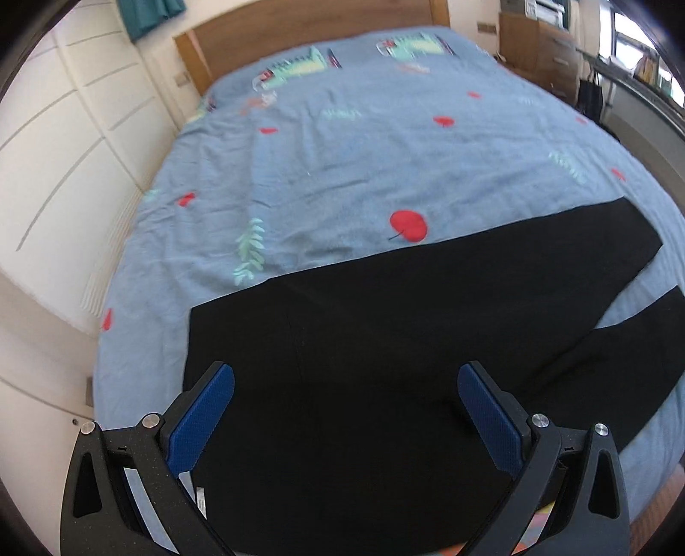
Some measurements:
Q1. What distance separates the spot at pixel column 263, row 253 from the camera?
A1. The depth is 0.322 m.

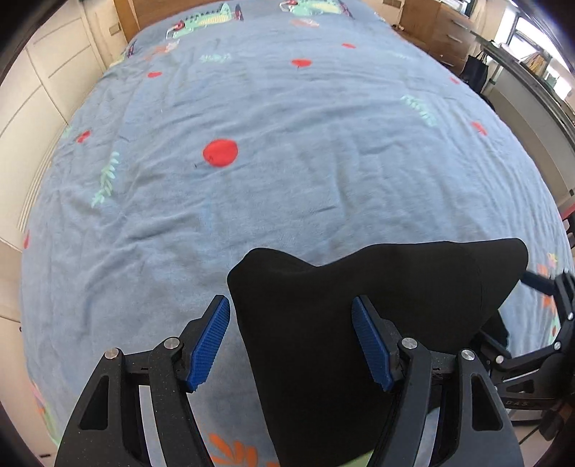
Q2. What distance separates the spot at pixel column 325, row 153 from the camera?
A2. The depth is 0.170 m.

